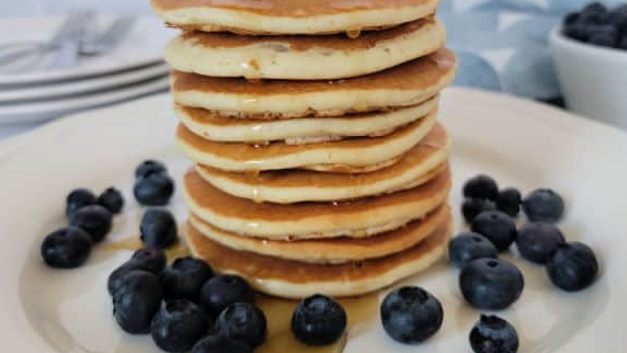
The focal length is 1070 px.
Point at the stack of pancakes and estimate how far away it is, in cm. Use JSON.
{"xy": [312, 126], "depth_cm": 27.9}
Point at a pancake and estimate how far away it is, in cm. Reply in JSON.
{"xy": [300, 1], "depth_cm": 27.8}
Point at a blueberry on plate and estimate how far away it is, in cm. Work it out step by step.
Location: (491, 283)
Endpoints: (459, 281), (523, 285)
Size in the image = √((523 − 459)² + (285 − 281)²) = 64 px
Physical size ≈ 1.7 cm
Depth = focal length × physical size / size in the image = 1070 × 1.7 / 64 = 28.4 cm
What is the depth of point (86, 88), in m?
0.39
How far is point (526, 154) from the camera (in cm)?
35.5
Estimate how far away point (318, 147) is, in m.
0.28
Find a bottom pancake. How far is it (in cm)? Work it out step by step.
Location: (319, 274)
Endpoints: (194, 254), (440, 257)
Size in the image = √((440 − 194)² + (257 − 254)²) = 246 px
Physical size ≈ 6.6 cm
Depth = focal length × physical size / size in the image = 1070 × 6.6 / 246 = 28.7 cm
